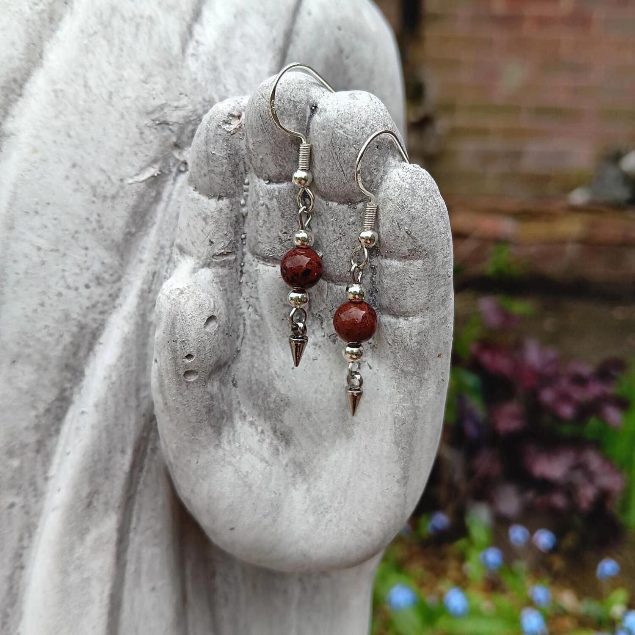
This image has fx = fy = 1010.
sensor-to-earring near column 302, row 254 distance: 7.4 inches
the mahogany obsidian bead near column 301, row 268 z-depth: 7.4 inches
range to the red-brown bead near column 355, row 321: 7.3 inches
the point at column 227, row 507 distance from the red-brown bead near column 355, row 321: 1.9 inches
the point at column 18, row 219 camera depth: 7.7 inches
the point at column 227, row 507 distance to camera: 8.0 inches
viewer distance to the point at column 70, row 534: 7.9 inches
